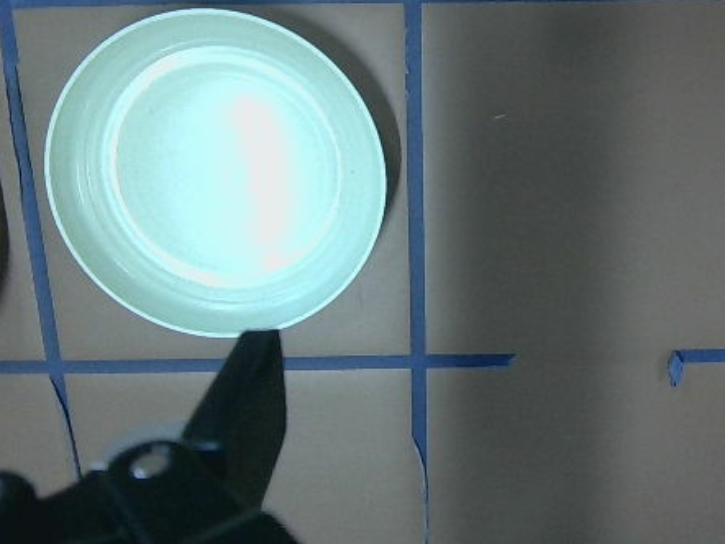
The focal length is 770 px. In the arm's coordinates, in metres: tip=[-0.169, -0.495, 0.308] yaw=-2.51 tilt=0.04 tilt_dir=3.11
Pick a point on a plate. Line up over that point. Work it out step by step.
Plate: pixel (215, 161)
Where the gripper would land: (470, 107)
Error right in the image ≈ -0.156 m
Error up in the image ≈ -0.030 m
Image right, in the arm's axes = (cos(yaw), sin(yaw)) = (cos(-2.51), sin(-2.51)) = (-0.807, -0.590)
Image up, in the arm's axes = (-sin(yaw), cos(yaw)) = (0.590, -0.807)
Move = error right × image right + error up × image up = -0.156 × (-0.807, -0.590) + (-0.030) × (0.590, -0.807) = (0.108, 0.116) m
Target = tip + move = (-0.169, -0.495) + (0.108, 0.116) = (-0.061, -0.379) m
Distance to move = √(0.108² + 0.116²) = 0.158 m
Lined up before the move (within 0.02 m)? 0.158 ≥ 0.02, so no
